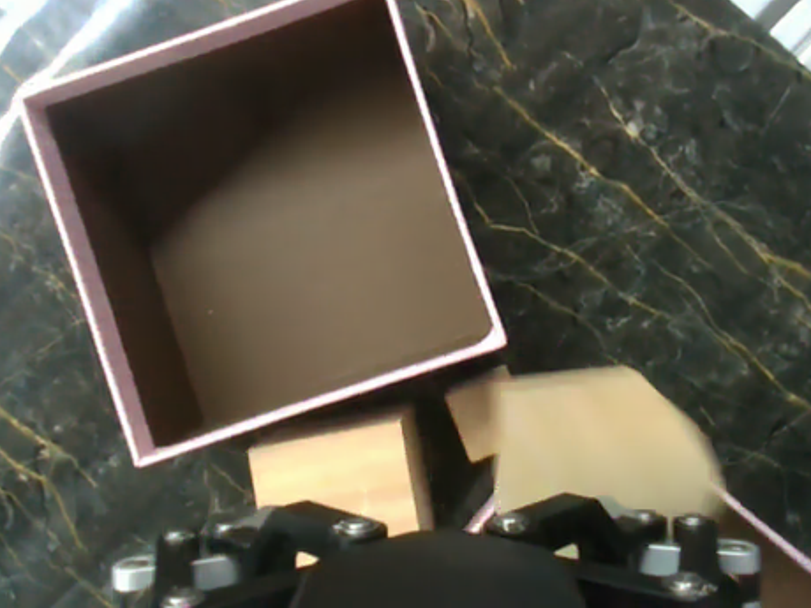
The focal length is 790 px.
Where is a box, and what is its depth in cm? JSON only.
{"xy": [274, 261], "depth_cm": 36.1}
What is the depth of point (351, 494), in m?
0.305
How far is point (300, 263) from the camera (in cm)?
36.1
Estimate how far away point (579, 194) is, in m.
0.357
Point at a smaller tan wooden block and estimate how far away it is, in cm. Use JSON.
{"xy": [348, 467], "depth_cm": 30.5}
